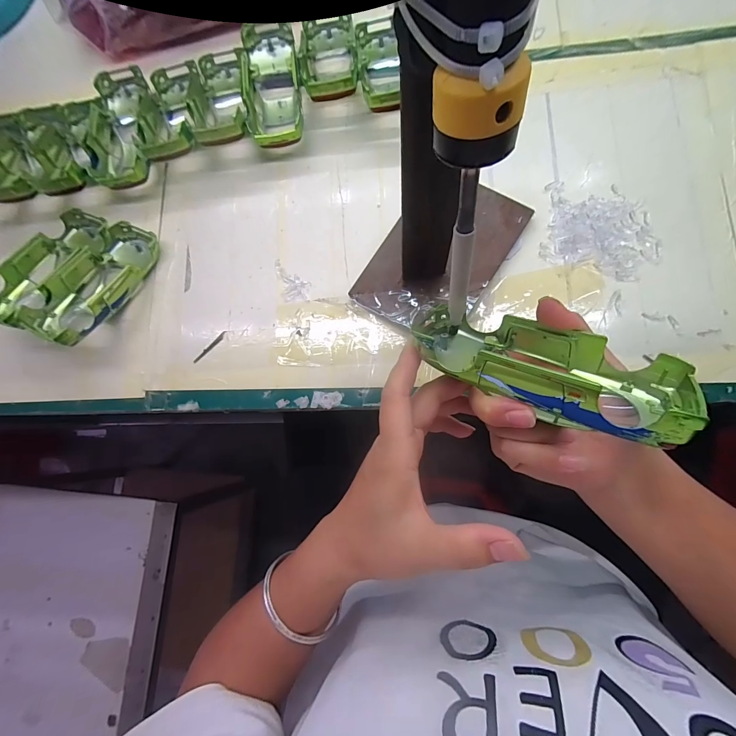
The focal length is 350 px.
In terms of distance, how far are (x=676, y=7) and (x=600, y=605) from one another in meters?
0.542

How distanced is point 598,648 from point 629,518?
7.7 centimetres

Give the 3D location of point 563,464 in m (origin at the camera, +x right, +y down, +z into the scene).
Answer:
(0.101, 0.049, 0.180)

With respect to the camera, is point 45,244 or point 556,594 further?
point 45,244

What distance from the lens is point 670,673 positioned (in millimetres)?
189

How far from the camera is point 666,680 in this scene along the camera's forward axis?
0.603 ft

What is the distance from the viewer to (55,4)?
36.8 cm

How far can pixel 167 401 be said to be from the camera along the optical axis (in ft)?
1.059

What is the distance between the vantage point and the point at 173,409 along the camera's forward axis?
0.322 meters

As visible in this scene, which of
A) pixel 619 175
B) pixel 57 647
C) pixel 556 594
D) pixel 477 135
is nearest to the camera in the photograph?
pixel 477 135

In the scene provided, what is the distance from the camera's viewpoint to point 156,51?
0.396 meters

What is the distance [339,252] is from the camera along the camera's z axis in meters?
0.333

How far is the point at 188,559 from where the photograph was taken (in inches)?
28.75

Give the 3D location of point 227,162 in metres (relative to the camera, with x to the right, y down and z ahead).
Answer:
(-0.147, -0.215, 0.365)

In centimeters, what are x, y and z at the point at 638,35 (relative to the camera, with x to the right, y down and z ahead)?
(26.0, -31.9, 33.5)

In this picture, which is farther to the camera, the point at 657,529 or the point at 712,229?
the point at 712,229

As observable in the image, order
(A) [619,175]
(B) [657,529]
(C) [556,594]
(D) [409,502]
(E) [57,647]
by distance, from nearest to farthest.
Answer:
(D) [409,502] < (B) [657,529] < (C) [556,594] < (A) [619,175] < (E) [57,647]

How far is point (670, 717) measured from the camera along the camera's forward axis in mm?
164

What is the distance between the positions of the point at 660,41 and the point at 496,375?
0.412 meters

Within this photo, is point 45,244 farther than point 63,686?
No

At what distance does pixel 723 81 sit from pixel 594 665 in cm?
48.7

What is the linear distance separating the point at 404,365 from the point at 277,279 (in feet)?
0.631

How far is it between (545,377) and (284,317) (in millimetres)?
235
